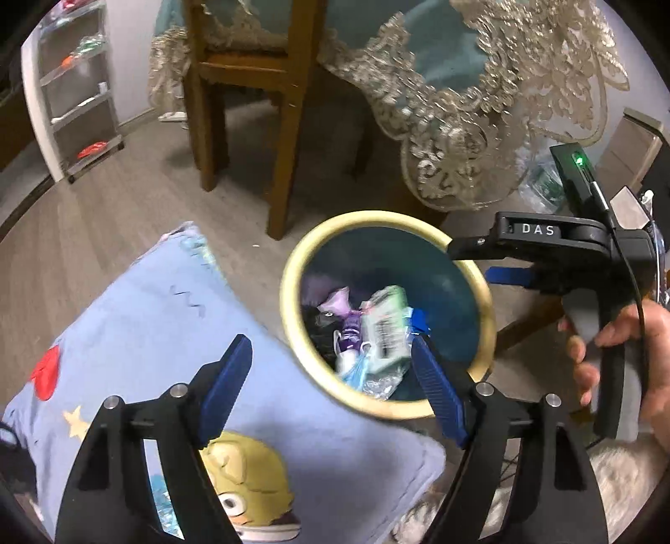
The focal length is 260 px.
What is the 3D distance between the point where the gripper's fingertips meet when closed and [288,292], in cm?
13.2

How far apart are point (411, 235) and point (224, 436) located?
0.336 meters

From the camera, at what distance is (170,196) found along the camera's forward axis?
2.192ft

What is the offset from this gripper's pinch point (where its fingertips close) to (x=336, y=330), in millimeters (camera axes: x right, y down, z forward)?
(6, 51, 259)

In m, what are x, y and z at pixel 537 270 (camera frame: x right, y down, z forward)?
(0.195, -0.004, 0.188)

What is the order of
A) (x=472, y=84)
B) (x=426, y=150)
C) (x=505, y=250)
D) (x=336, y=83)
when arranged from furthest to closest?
(x=336, y=83)
(x=426, y=150)
(x=472, y=84)
(x=505, y=250)

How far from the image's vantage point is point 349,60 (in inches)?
11.42

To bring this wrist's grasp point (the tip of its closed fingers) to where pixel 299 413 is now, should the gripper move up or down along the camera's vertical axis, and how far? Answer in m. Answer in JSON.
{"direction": "down", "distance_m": 0.094}

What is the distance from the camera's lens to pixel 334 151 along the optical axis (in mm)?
913

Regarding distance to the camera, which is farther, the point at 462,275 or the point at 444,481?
the point at 444,481

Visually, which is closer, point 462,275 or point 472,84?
point 472,84

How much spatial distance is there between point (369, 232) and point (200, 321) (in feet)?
0.791

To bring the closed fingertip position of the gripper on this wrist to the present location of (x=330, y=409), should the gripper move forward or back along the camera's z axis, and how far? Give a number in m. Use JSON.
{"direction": "forward", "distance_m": 0.088}

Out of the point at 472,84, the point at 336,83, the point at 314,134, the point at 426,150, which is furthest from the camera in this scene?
the point at 314,134

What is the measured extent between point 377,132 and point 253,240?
1.638 feet

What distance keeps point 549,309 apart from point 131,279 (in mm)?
664

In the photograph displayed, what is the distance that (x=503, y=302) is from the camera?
634 millimetres

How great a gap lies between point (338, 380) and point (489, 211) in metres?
0.972

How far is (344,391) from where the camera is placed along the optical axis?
208 millimetres

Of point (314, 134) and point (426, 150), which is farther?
point (314, 134)

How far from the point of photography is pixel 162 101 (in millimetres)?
500

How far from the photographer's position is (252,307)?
52.4 cm

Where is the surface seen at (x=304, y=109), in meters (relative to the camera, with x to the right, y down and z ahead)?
(-0.049, -0.283, 0.378)

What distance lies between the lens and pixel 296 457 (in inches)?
7.52

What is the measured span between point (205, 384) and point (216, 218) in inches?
25.95

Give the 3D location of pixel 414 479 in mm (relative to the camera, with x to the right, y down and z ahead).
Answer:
(82, 205, 187)

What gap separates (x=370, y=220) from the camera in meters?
0.336
